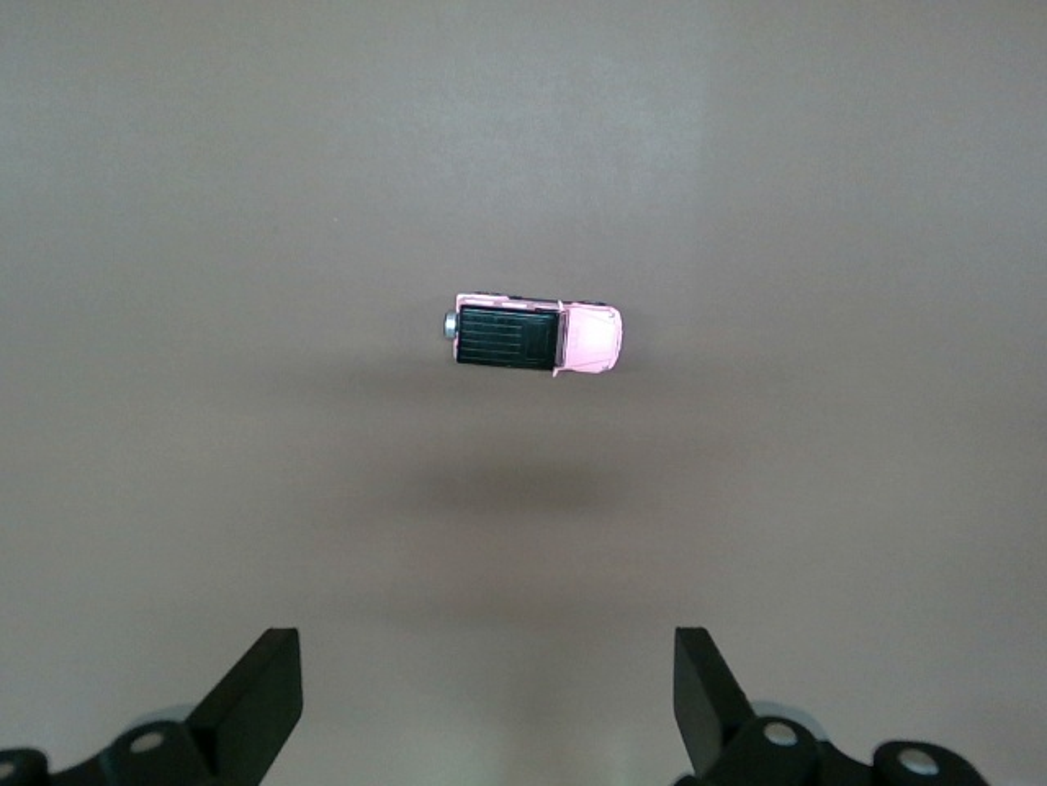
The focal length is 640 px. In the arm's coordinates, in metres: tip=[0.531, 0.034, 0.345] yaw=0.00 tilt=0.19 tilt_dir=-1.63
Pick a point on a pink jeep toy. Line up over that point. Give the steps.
Pink jeep toy: at (507, 331)
Where the gripper would land: (518, 369)
Error right in the picture: about -0.007 m
Error up in the picture: about 0.028 m
Picture right, in the arm's axes = (cos(yaw), sin(yaw)) = (cos(0.00), sin(0.00)) = (1.000, 0.000)
Picture up, in the arm's axes = (-sin(yaw), cos(yaw)) = (0.000, 1.000)
Move = error right * picture right + error up * picture up = -0.007 * (1.000, 0.000) + 0.028 * (0.000, 1.000) = (-0.007, 0.028) m
Target = tip + move = (0.531, 0.034) + (-0.007, 0.028) = (0.524, 0.062) m
Distance to move = sqrt((-0.007)^2 + 0.028^2) = 0.029 m
Already lined up (within 0.02 m)? 0.029 >= 0.02, so no
